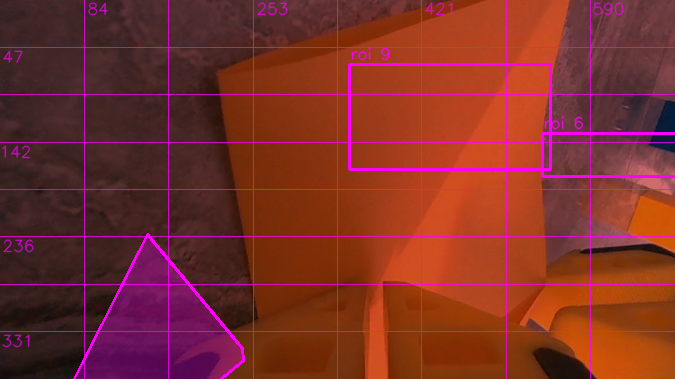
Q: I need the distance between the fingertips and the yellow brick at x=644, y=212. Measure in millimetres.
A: 319mm
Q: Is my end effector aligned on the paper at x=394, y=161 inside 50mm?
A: yes
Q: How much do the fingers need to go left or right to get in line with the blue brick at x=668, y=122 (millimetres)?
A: 193mm to the right
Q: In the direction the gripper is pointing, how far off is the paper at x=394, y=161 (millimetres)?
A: 6mm
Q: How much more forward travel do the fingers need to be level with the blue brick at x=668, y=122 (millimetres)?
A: 196mm
